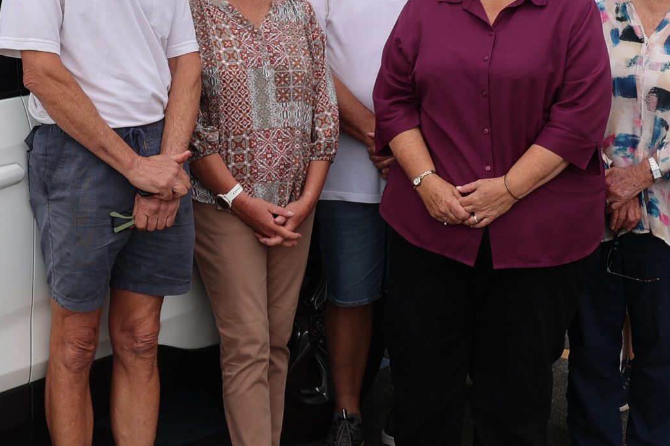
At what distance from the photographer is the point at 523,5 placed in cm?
309

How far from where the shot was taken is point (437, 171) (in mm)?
3174

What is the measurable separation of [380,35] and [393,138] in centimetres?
58

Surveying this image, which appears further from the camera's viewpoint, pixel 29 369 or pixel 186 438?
pixel 186 438

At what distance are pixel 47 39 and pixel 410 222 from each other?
3.81 feet

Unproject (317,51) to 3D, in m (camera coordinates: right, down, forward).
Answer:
(-0.06, -0.54, 3.39)

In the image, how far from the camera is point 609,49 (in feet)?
11.1

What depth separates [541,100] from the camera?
3039 mm

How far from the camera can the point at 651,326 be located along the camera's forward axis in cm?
345

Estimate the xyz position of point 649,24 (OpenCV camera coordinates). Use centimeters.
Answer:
(101, -64, 335)

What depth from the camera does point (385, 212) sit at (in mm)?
3336

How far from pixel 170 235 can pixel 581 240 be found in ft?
3.90

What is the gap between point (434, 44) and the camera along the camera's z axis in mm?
3113

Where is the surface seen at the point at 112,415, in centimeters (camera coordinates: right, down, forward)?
(-64, 56, 322)

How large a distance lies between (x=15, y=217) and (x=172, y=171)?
1.36ft

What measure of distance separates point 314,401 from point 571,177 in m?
1.34

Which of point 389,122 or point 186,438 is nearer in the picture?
point 389,122

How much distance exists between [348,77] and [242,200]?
668 millimetres

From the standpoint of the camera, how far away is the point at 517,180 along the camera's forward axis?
9.95ft

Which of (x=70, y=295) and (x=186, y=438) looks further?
(x=186, y=438)

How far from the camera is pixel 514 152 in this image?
308 cm
